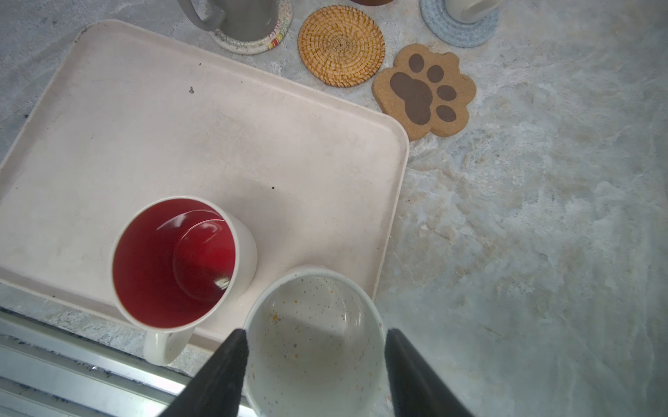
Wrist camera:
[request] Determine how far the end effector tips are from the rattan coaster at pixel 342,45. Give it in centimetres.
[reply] Roughly 30.7 centimetres.
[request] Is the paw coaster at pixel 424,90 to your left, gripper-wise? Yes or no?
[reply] No.
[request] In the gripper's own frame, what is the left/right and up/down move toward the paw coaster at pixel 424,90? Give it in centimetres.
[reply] 13.5 centimetres to the right; 8.0 centimetres up.
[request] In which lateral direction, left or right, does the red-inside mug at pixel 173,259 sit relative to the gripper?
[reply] Left.
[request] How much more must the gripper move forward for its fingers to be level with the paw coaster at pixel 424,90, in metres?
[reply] Roughly 0.248 metres.
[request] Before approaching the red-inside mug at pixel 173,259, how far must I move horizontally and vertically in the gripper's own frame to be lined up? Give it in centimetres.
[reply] 13.2 centimetres to the left; 5.3 centimetres down.
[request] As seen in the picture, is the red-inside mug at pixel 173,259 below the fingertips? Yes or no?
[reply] No.
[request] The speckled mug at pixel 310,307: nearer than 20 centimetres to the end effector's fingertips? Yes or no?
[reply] Yes.
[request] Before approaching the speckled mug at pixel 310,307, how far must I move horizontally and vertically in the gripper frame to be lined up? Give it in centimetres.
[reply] 0.3 centimetres to the left; 9.6 centimetres down.
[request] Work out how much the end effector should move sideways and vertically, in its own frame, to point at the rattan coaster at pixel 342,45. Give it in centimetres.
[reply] 3.6 centimetres to the right; 12.6 centimetres up.
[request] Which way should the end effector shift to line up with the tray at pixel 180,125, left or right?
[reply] Left.
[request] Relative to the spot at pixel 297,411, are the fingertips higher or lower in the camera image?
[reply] Higher.
